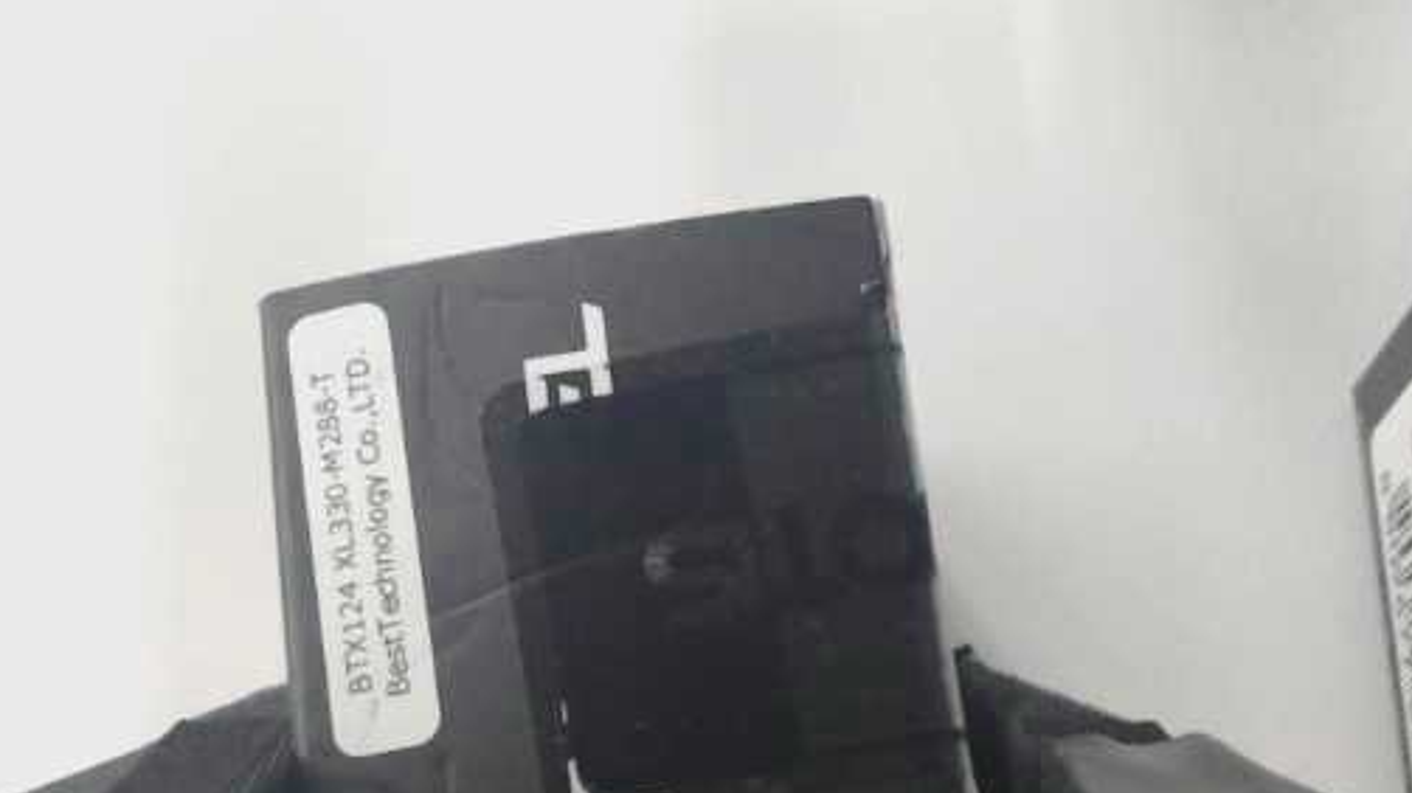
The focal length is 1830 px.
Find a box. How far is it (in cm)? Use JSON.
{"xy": [625, 715], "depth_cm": 12.6}
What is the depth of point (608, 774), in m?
0.126
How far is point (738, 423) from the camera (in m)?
0.130
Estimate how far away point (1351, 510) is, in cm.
17.9
